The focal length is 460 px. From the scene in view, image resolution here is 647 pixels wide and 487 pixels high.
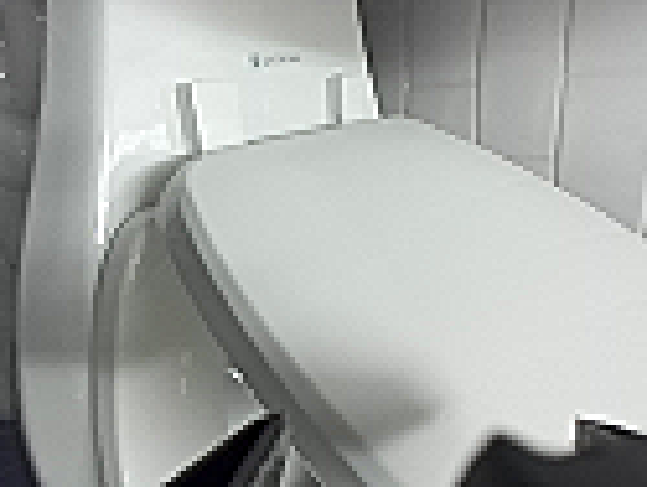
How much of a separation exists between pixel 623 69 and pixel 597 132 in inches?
2.33

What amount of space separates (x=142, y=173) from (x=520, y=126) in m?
0.403

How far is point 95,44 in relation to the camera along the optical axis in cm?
22.8

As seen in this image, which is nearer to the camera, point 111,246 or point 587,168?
point 111,246

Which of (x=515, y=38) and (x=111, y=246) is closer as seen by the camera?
(x=111, y=246)

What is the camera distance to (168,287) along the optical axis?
24.7cm

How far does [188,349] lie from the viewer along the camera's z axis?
258 millimetres

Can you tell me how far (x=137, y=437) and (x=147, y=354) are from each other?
0.042 meters

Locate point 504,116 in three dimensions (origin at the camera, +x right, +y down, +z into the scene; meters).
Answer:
(0.197, -0.138, 0.501)

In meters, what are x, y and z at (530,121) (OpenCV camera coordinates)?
(0.220, -0.129, 0.487)

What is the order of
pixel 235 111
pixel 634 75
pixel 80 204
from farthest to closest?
1. pixel 634 75
2. pixel 235 111
3. pixel 80 204

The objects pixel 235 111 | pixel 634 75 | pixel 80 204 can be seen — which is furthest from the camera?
pixel 634 75

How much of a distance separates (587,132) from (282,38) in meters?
0.325

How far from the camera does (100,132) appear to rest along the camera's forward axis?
0.752 ft

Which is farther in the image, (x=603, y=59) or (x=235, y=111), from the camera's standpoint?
(x=603, y=59)

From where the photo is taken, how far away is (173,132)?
256mm

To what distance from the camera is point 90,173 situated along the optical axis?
0.753 feet

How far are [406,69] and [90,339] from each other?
464mm

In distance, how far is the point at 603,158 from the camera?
45.6 cm

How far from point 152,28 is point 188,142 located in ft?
0.194

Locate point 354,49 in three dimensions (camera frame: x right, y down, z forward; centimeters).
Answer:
(2.7, -16.7, 40.2)

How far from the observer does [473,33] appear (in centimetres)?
50.7

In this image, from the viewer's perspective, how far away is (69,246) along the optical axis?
0.230m
